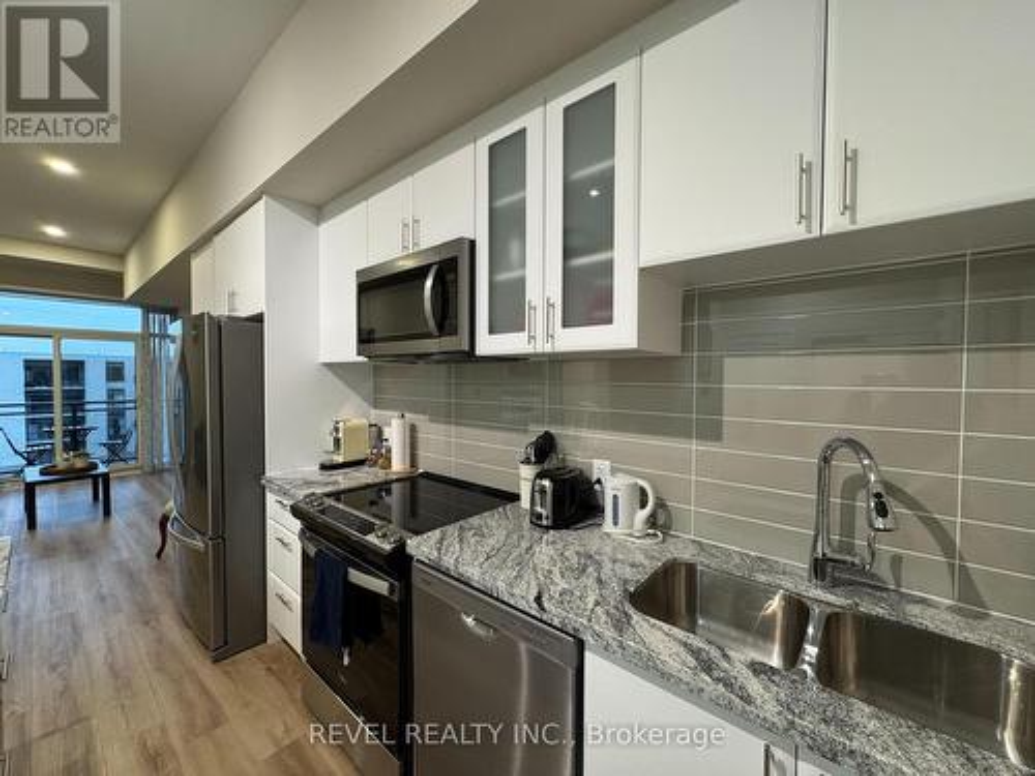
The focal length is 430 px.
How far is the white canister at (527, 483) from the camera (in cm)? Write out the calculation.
Opposite edges: (536, 464), (522, 507)
Real span ≈ 16.6 cm
Span in pixels = √((536 − 522)² + (507 − 464)²) = 45 px
Depth = focal length × real span ÷ span in pixels = 430 × 16.6 ÷ 45 = 158.6 cm
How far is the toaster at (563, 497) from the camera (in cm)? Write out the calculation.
Opposite edges: (529, 499), (597, 499)
Real span ≈ 22.0 cm
Span in pixels = 597 − 529 = 68 px
Depth = focal length × real span ÷ span in pixels = 430 × 22.0 ÷ 68 = 139.1 cm
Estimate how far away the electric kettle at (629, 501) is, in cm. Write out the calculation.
Opposite edges: (629, 474), (629, 535)
Real span ≈ 18.7 cm
Span in pixels = 535 − 474 = 61 px
Depth = focal length × real span ÷ span in pixels = 430 × 18.7 ÷ 61 = 131.8 cm
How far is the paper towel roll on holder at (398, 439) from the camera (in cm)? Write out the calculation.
Opposite edges: (400, 413), (399, 472)
Real span ≈ 30.2 cm
Span in pixels = √((400 − 399)² + (472 − 413)²) = 59 px
Depth = focal length × real span ÷ span in pixels = 430 × 30.2 ÷ 59 = 220.1 cm
